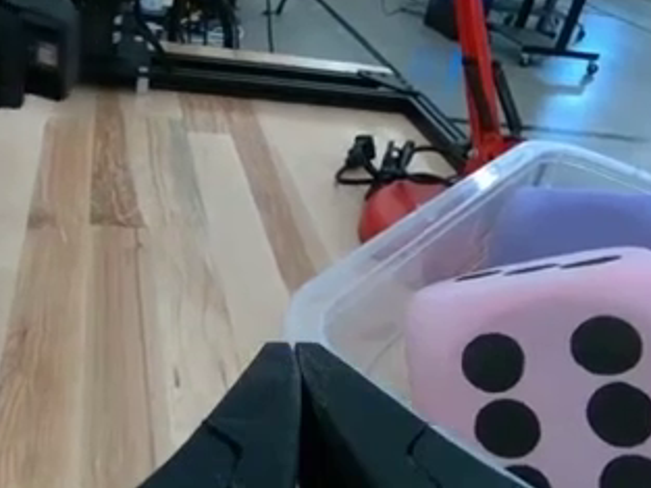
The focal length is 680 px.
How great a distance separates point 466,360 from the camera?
19.9 cm

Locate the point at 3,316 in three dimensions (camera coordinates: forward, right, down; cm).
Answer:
(36.9, -18.6, 4.2)

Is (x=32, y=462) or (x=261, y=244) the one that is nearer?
(x=32, y=462)

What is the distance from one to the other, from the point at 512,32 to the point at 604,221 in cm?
492.7

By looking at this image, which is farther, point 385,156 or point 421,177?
point 385,156

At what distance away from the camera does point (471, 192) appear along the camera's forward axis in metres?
0.286

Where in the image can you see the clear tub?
(396, 273)

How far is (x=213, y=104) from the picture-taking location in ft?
2.356

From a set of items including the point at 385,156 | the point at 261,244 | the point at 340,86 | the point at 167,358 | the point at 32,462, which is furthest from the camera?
the point at 340,86

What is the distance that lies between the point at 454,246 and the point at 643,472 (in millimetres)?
109

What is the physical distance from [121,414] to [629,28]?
20.235ft

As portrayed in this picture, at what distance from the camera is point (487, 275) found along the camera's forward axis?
23.3 cm

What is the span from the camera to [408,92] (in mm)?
828

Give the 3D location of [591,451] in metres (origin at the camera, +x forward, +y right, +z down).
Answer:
(0.194, 0.071, 0.057)

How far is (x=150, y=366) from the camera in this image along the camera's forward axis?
0.366 metres

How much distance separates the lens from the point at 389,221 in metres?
0.528

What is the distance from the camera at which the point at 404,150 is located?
66.1 cm

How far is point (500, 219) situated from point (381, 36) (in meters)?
4.232
